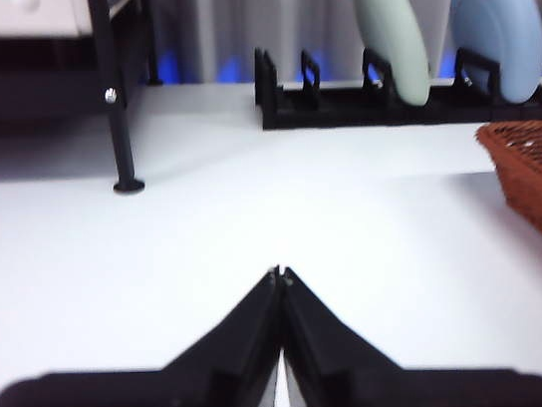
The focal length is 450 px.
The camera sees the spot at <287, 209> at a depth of 15.7 in.
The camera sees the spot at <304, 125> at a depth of 22.3 in.
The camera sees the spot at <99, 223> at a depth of 14.8 in.
